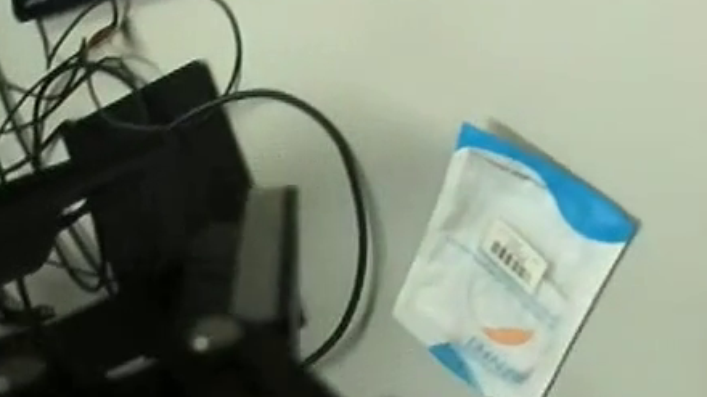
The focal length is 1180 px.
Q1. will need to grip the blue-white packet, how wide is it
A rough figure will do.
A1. Maybe 135 millimeters.

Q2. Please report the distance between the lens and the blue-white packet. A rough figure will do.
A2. Roughly 809 millimeters from the viewpoint.

